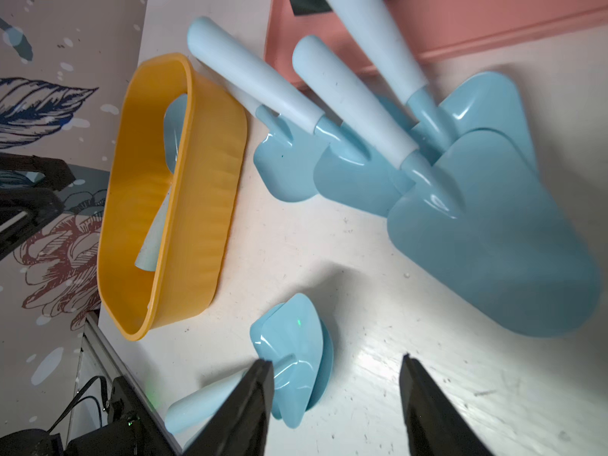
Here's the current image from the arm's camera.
to reach the yellow box seen at x=192, y=271 do the jaws go right? Reply YES or NO.
NO
How far is the pink tray seen at x=445, y=27 from the tool's pointing line, up or down, in the wrist camera image?
119 millimeters up
What is the projected distance from the fingertips to the yellow box seen at x=192, y=271 along the approach direction?
Roughly 129 millimeters
the depth at the pink tray seen at x=445, y=27?
Roughly 155 millimeters
right shift needed to reach the pink tray seen at x=445, y=27? Reply YES or NO.
YES
